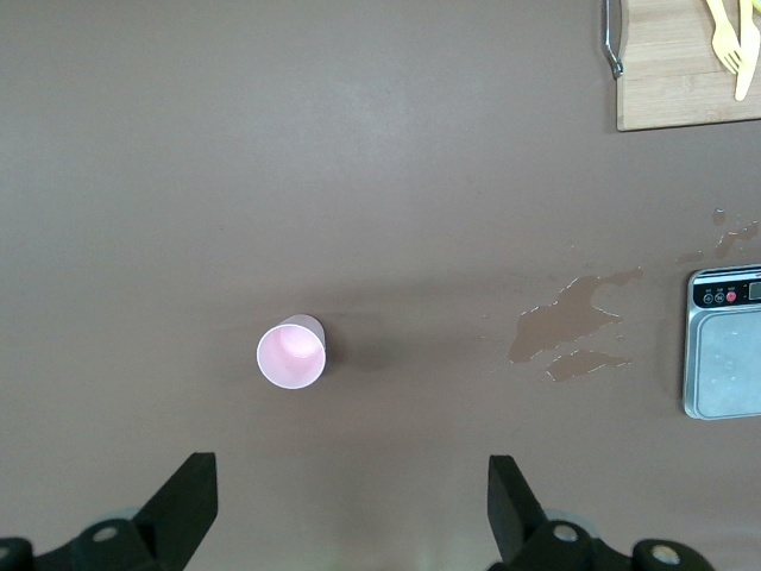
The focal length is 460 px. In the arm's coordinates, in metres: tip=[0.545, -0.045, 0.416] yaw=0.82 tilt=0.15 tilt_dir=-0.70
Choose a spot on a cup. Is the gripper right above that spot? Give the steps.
Cup: pixel (291, 350)
Spot straight below the gripper: (372, 260)
Error right in the picture: about -0.105 m
Error up in the picture: about -0.112 m
Picture right, in the arm's axes = (cos(yaw), sin(yaw)) = (cos(0.82), sin(0.82)) = (0.682, 0.731)
Picture up, in the arm's axes = (-sin(yaw), cos(yaw)) = (-0.731, 0.682)
Move = error right * picture right + error up * picture up = -0.105 * (0.682, 0.731) + (-0.112) * (-0.731, 0.682) = (0.010, -0.153) m
Goal = tip + move = (0.545, -0.045) + (0.010, -0.153) = (0.555, -0.198) m
Distance to move = sqrt(0.010^2 + (-0.153)^2) = 0.153 m
Lined up (within 0.02 m)? 0.153 >= 0.02, so no
